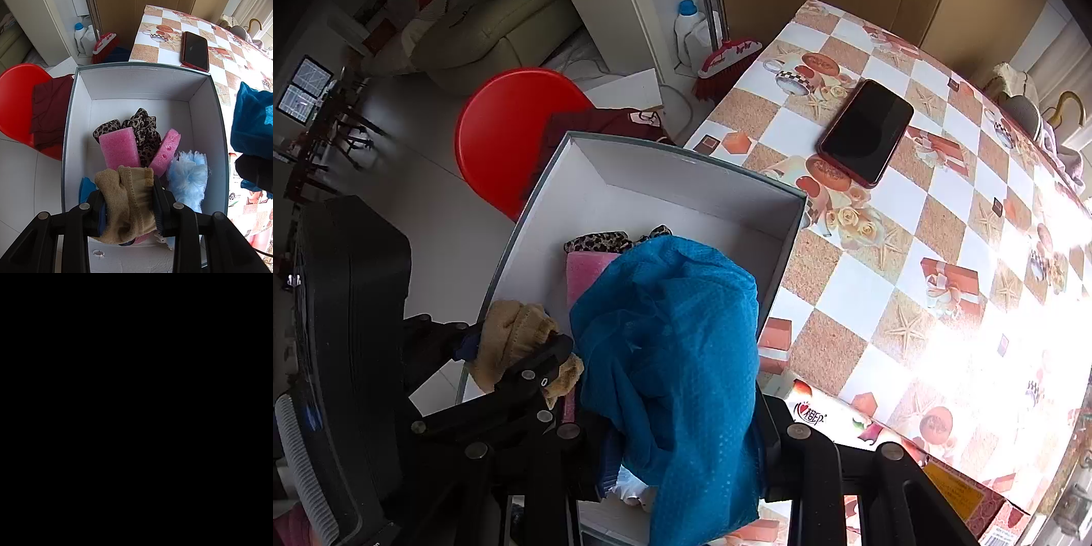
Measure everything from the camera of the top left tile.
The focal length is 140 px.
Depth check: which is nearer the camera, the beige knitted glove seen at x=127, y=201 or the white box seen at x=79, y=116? beige knitted glove
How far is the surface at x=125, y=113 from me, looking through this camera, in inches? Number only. 10.3
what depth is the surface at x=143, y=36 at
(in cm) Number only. 31.8
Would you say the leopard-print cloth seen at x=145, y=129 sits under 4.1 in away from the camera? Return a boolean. false
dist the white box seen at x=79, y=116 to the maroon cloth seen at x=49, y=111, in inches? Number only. 16.4
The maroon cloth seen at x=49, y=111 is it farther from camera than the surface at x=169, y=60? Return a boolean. true
